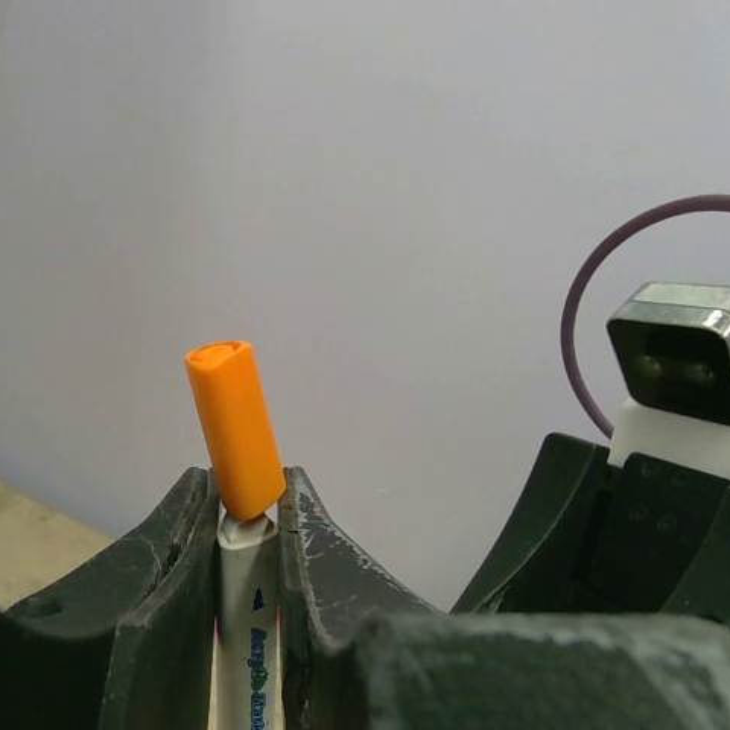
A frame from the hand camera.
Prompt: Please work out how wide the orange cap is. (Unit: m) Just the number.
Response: 0.012

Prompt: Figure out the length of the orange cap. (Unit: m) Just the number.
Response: 0.032

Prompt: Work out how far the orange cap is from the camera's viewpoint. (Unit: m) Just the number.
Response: 0.114

